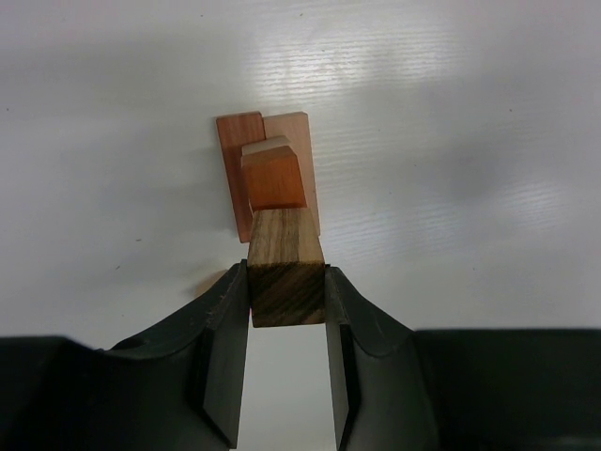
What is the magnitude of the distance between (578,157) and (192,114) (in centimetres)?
31.0

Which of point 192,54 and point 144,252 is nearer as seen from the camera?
point 192,54

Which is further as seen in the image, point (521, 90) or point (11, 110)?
point (521, 90)

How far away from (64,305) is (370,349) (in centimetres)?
29.3

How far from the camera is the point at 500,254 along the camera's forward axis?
32.7 centimetres

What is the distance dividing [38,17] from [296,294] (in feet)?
0.726

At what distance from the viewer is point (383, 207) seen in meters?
0.291

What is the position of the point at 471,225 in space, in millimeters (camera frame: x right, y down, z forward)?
(142, -1, 311)

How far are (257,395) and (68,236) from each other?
0.211 metres

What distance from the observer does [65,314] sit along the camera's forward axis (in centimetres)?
28.0

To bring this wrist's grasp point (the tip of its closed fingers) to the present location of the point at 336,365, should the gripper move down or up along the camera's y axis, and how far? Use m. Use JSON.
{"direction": "down", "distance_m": 0.024}

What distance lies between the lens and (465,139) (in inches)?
11.07

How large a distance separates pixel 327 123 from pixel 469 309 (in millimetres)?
222

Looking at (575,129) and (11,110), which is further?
(575,129)

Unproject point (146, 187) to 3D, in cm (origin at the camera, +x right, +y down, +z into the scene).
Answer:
(-11.0, -2.7, 25.6)

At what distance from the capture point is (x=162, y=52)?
22.7 cm

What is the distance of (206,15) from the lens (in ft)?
0.735

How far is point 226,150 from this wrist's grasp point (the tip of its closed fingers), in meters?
0.125

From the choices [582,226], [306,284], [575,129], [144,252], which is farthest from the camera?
[582,226]

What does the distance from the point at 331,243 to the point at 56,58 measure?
220mm

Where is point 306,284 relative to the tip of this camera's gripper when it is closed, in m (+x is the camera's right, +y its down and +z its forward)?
(0.008, 0.004, -0.009)

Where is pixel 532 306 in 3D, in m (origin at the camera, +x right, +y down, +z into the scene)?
(0.224, 0.079, 0.356)

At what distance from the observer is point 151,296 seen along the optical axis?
11.29 inches

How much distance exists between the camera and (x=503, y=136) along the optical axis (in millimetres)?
285

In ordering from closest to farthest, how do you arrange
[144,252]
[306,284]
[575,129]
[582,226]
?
1. [306,284]
2. [144,252]
3. [575,129]
4. [582,226]

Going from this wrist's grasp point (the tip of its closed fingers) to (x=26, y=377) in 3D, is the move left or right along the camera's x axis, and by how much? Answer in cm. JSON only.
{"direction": "left", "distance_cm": 1.9}

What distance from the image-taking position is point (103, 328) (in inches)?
11.42
